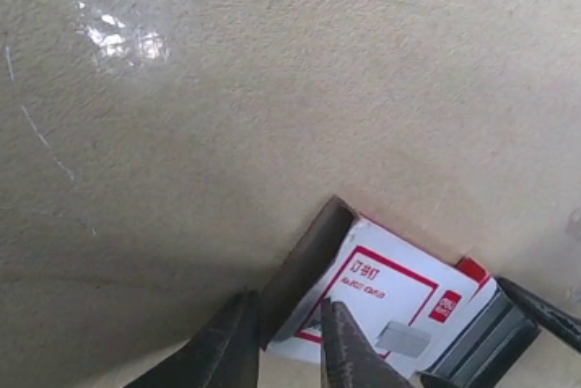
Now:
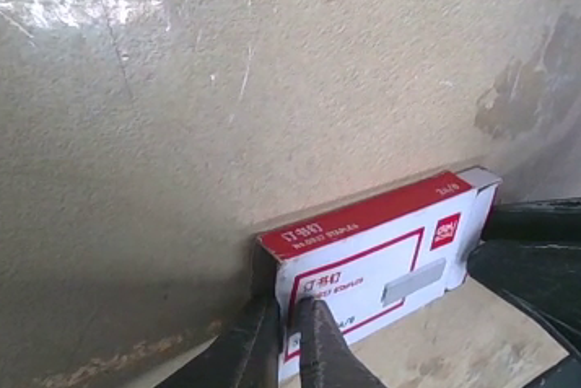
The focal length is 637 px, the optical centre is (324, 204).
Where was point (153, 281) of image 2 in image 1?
moved
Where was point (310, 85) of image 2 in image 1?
[471, 206]
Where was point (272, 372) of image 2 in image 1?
moved
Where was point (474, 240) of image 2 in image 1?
moved
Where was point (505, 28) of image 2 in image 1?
out of view
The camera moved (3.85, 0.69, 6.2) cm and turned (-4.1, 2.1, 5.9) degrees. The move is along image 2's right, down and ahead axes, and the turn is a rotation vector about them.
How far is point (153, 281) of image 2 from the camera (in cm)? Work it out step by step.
Match in image 1: it moved, so can't triangulate
Depth: about 12.5 cm
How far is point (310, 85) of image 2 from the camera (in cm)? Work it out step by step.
Match in image 1: (471, 206)
Lens distortion: small
Corrected for the turn = (471, 206) rotated by (4.1, -2.1, -5.9) degrees = (444, 147)
Shift in x = 444 - 310 = 134 px
Pixels from centre = 444 - 324 = 120 px
Depth = (focal length * move right - pixels from centre * move ahead) / shift = (637 * 3.85 - 120 * 6.2) / 134 = (2452.45 - 744) / 134 = 1708.45 / 134 = 12.7 cm
